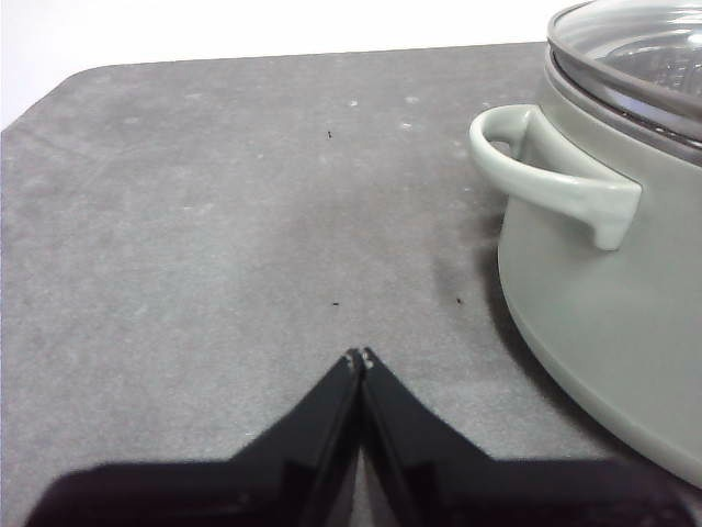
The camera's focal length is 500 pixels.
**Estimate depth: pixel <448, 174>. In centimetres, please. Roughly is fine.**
It's 42 cm away.

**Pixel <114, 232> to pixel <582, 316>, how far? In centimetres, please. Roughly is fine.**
That's roughly 32 cm.

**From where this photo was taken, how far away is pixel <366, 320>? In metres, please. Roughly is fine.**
Somewhere near 0.29 m.

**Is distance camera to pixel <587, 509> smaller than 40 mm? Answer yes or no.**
No.

